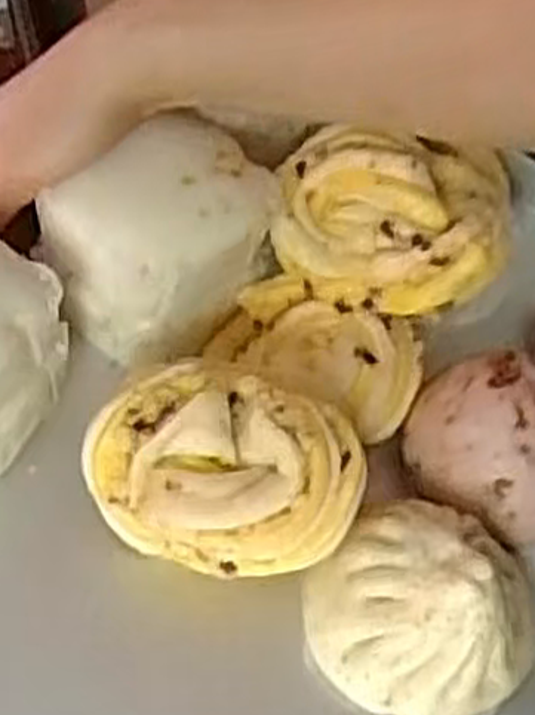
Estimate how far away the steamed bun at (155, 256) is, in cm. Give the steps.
Opposite edges: (66, 313), (271, 172)
True size: about 10.7 cm
Size in the image = sqrt((271 - 66)^2 + (313 - 172)^2) = 249 px
Focal length: about 1110 px
Depth = focal length * true size / size in the image = 1110 * 10.7 / 249 = 47.7 cm
